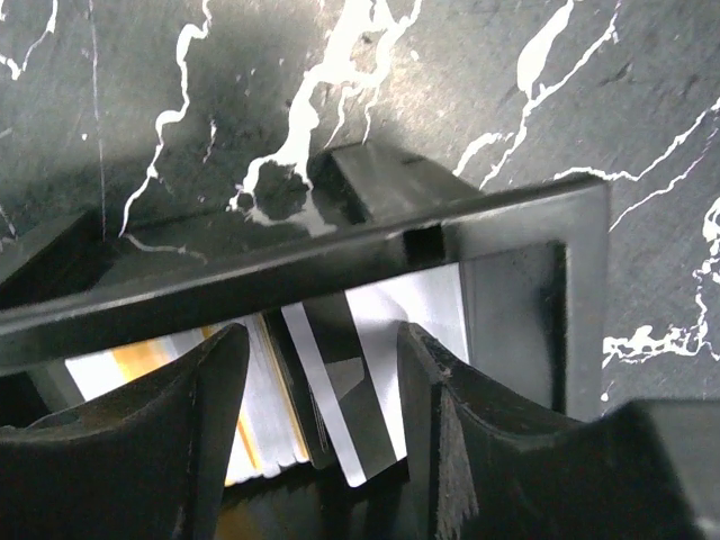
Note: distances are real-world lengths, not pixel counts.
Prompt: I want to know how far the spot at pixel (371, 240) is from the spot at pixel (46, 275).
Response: 9.0 cm

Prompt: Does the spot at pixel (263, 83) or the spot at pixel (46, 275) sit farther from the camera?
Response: the spot at pixel (263, 83)

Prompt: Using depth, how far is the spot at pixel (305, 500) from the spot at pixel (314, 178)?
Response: 11.3 cm

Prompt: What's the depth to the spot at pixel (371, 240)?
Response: 8.0 cm

